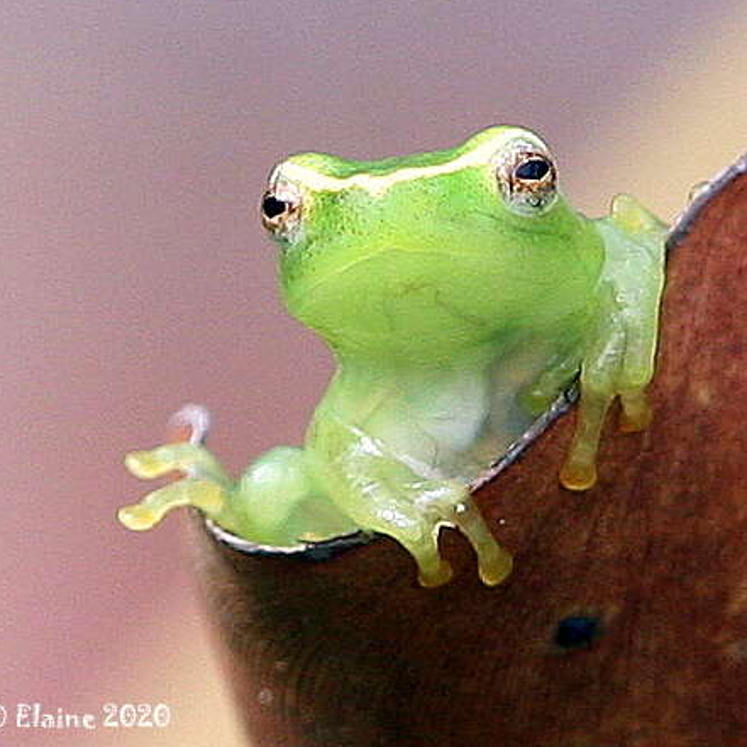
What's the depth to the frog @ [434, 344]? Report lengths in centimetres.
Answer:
Seen from the camera, the frog @ [434, 344] lies at a depth of 8.0 centimeters.
